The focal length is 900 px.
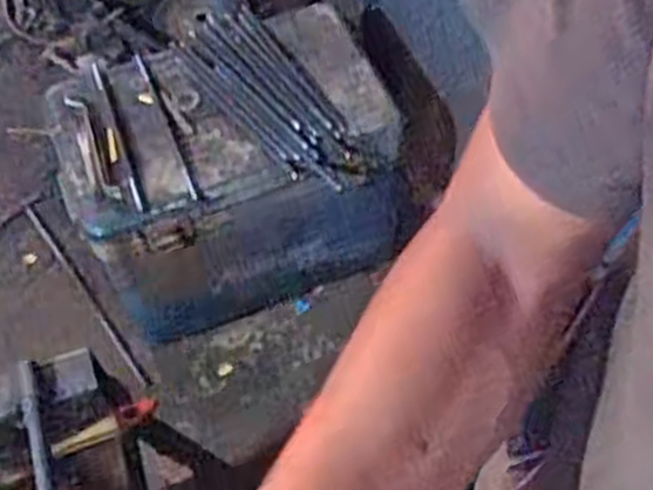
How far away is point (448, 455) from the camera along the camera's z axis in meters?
0.363

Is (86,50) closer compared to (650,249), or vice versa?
(650,249)

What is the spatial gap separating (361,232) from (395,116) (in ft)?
0.936

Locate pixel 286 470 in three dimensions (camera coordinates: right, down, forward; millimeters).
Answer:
(-15, 85, 343)

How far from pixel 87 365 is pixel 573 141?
1.888 ft

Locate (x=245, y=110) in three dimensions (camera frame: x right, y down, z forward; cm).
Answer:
(-12.0, -20.0, 133.9)

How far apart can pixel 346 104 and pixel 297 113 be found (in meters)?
0.075

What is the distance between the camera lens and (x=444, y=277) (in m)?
0.372

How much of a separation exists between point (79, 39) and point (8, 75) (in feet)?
0.535

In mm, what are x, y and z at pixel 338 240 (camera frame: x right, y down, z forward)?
(20, -7, 1519)

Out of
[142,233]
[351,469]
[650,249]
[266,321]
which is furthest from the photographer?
[266,321]

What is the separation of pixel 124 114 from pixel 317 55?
302 mm

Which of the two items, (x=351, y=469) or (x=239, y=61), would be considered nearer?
(x=351, y=469)

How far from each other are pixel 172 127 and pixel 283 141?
170mm

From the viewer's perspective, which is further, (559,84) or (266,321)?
(266,321)

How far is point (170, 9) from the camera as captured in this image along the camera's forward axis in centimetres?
192.5

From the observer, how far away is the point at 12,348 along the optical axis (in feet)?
5.700

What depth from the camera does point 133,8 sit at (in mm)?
1909

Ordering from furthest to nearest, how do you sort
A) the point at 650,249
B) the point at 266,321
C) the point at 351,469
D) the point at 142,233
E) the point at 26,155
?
the point at 26,155
the point at 266,321
the point at 142,233
the point at 351,469
the point at 650,249

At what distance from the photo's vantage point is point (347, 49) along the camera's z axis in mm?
1374

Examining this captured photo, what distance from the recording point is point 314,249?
4.914ft

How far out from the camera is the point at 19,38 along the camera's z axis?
193.4 cm

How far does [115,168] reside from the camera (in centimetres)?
128.7
